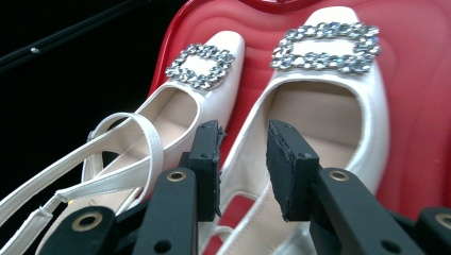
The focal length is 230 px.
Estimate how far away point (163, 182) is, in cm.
6.9
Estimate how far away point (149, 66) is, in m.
1.210
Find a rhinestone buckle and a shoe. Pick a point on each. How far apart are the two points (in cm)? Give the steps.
Rhinestone buckle: at (348, 64), depth ≈ 12.2 cm
Shoe: at (176, 105), depth ≈ 22.0 cm
Offset across the image ≈ 11.2 cm
Depth offset = 22.0 − 12.2 = 9.8 cm
Straight-line distance = √(offset across the image² + depth offset²) = √(11.2² + 9.8²) = 14.9 cm
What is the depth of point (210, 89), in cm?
17.2
